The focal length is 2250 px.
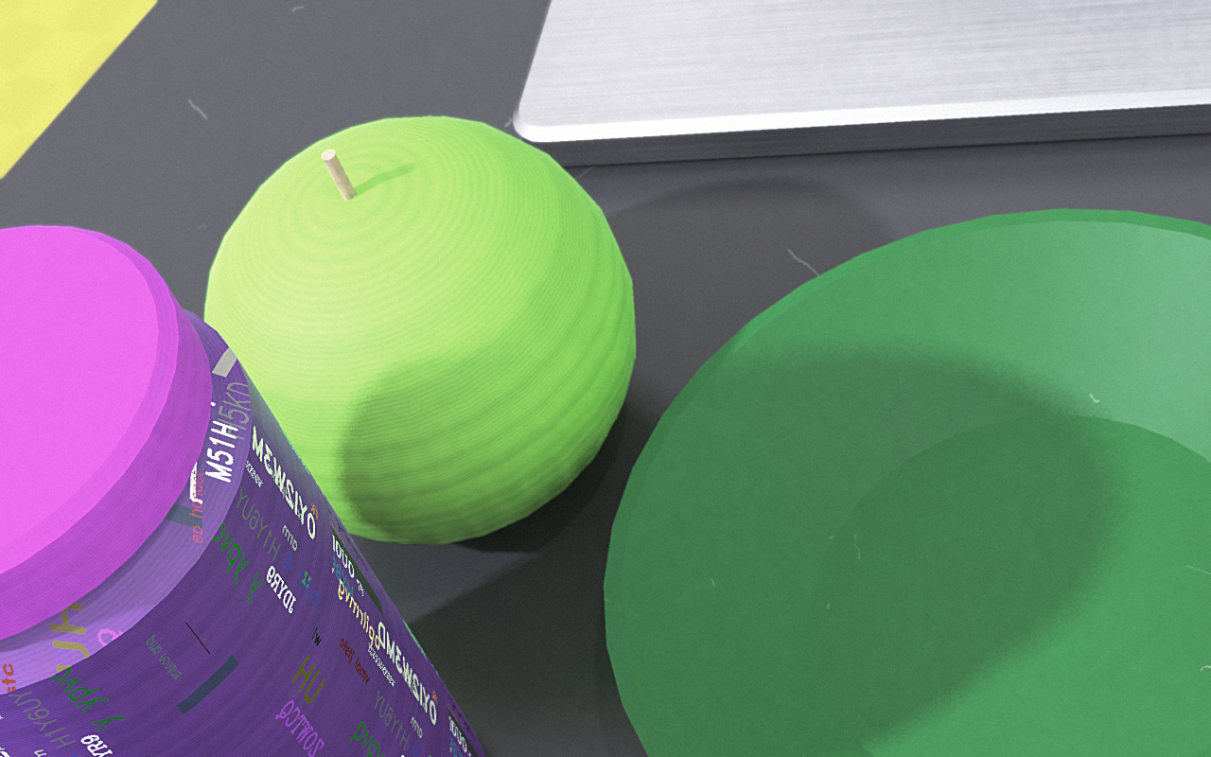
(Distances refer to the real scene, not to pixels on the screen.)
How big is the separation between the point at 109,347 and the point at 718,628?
0.434 feet

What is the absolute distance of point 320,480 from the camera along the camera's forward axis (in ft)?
1.290

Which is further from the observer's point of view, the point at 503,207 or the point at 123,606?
the point at 503,207

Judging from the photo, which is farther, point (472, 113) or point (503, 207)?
point (472, 113)

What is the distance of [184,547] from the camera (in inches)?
11.66

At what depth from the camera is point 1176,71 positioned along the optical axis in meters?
0.441

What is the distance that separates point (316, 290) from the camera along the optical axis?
15.10 inches

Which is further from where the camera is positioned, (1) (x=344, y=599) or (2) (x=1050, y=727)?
(2) (x=1050, y=727)

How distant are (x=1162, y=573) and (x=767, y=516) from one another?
7.0 cm

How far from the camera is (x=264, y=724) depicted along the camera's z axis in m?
0.318

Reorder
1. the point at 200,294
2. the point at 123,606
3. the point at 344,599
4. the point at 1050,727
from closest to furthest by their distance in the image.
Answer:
the point at 123,606 < the point at 344,599 < the point at 1050,727 < the point at 200,294

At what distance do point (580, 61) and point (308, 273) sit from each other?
0.419ft

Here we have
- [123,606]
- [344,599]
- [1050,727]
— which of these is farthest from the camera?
[1050,727]

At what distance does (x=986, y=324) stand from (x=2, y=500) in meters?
0.195

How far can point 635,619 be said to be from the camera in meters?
0.381

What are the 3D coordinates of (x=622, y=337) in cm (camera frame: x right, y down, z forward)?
(0.3, -0.7, 40.5)

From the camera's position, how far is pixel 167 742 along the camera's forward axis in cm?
30.8

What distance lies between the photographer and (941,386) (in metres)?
0.412

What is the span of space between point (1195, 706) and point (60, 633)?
0.182 meters

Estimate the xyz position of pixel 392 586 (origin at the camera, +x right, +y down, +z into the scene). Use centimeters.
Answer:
(-4.1, 4.0, 43.0)

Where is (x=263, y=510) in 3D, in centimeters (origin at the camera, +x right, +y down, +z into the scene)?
(-4.7, 1.8, 30.9)

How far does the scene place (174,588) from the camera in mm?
295
